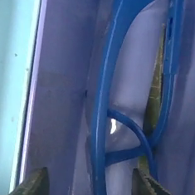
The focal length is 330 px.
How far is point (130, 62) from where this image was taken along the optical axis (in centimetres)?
19.4

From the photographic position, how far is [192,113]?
7.22 inches

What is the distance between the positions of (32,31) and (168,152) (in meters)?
0.10

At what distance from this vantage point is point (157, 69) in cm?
19.0

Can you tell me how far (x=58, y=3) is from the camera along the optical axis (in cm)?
14.9

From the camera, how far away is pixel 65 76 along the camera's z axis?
0.17 metres

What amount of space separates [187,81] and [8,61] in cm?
11.6

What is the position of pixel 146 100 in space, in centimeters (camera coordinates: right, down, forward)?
(2.9, 0.2, 19.1)

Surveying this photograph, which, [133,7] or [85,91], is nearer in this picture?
[133,7]

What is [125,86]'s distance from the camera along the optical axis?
0.20 m

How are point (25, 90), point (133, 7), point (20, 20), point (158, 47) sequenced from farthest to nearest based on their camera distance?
1. point (20, 20)
2. point (158, 47)
3. point (133, 7)
4. point (25, 90)

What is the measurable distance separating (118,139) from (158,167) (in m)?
0.03

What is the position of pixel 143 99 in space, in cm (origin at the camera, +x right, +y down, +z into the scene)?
(2.7, 0.1, 19.2)

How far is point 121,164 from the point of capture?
0.647ft

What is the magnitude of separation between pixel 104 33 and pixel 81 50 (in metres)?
0.02

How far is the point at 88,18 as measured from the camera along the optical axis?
0.19 meters

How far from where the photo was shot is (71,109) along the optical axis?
18.6 centimetres

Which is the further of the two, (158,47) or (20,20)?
(20,20)

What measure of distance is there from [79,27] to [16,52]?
6.0cm

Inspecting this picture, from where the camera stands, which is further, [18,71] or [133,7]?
[18,71]

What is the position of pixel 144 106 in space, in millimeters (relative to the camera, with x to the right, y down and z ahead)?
(28, 6, 192)

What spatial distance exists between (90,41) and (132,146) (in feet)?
0.22

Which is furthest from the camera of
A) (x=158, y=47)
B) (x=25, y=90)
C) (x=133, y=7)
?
(x=158, y=47)
